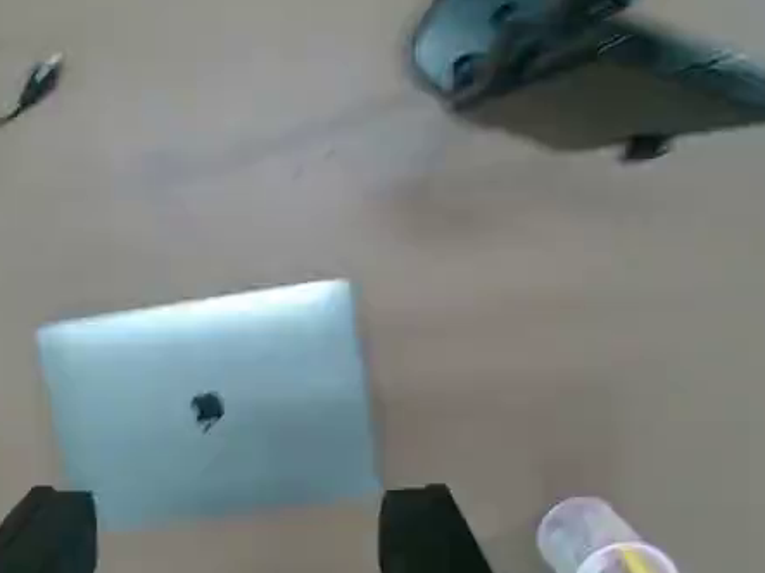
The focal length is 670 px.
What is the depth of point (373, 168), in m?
0.62
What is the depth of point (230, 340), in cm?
63.0
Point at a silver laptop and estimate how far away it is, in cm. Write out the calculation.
Location: (216, 404)
Edge pixels: (57, 432), (364, 385)
Span in pixels = √((364 - 57)² + (432 - 385)²) = 311 px
Real span ≈ 30.2 cm
Depth = focal length · real span / span in pixels = 670 · 30.2 / 311 = 65.1 cm
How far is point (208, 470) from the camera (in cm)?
64.6
